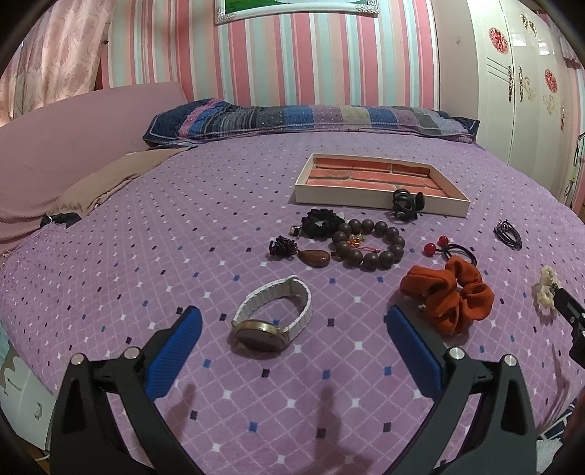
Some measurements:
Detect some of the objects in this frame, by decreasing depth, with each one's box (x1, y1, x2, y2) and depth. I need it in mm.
- white shallow box: [295, 153, 470, 218], 326 mm
- black hair tie: [393, 189, 425, 220], 323 mm
- black scrunchie: [301, 209, 345, 239], 302 mm
- brown bead bracelet: [332, 219, 405, 270], 294 mm
- red cherry hair tie: [424, 235, 478, 266], 248 mm
- white wristwatch: [231, 275, 312, 352], 168 mm
- orange scrunchie: [399, 256, 495, 335], 158 mm

